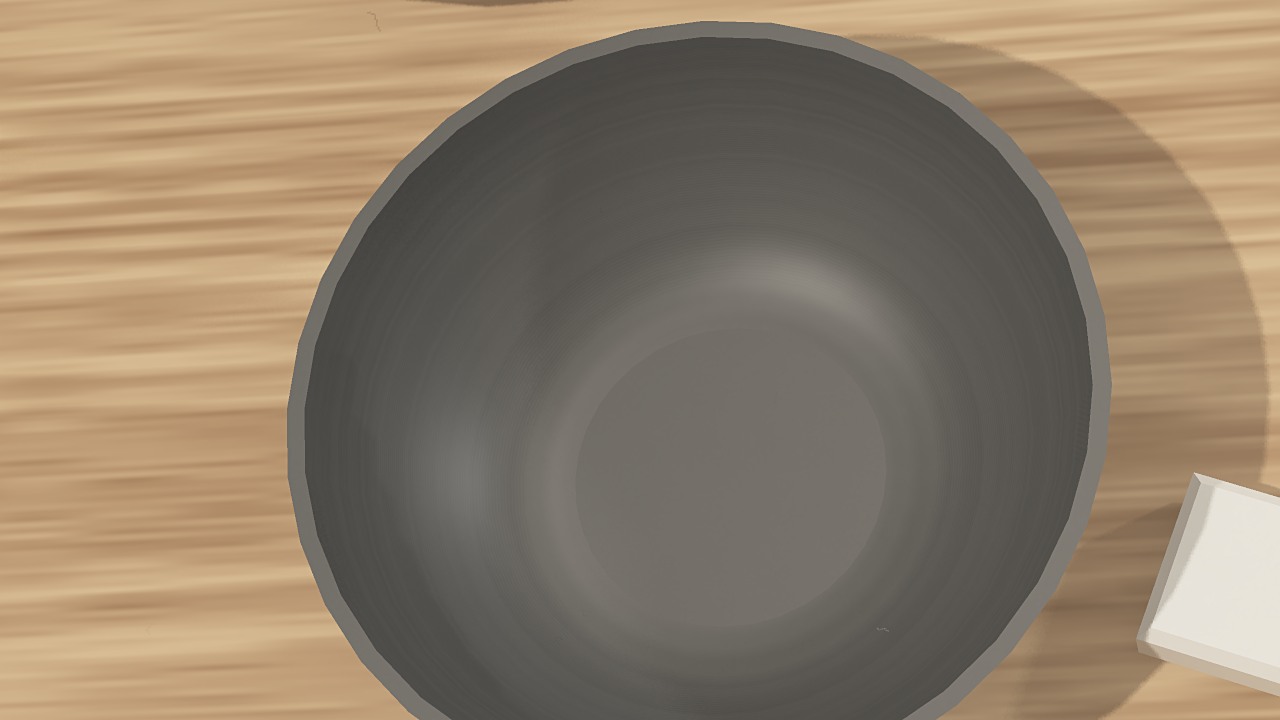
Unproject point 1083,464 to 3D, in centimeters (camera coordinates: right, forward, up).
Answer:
(6.9, 52.3, -1.6)

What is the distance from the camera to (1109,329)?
57.5 centimetres

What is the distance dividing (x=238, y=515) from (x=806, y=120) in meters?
0.123

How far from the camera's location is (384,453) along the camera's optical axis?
567 mm

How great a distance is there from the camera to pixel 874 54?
555 millimetres

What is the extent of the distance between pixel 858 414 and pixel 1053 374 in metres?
0.042

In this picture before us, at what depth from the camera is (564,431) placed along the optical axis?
0.583 metres

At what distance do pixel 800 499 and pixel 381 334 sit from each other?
3.02 inches

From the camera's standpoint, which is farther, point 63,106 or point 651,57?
point 63,106

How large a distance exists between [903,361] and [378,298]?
0.297ft

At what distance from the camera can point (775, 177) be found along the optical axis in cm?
57.9

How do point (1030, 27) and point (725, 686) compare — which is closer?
point (725, 686)

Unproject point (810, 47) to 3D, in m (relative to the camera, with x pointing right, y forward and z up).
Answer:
(0.028, 0.558, 0.052)

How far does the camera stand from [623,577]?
0.572 metres

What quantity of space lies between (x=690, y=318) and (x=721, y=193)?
0.023m

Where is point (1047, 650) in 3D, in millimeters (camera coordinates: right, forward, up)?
(68, 557, -48)

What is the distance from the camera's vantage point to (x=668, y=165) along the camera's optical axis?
58.1 cm

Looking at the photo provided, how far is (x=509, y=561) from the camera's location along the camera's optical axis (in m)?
0.573

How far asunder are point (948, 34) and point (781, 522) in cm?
9.7

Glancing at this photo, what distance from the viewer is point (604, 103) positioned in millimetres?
573
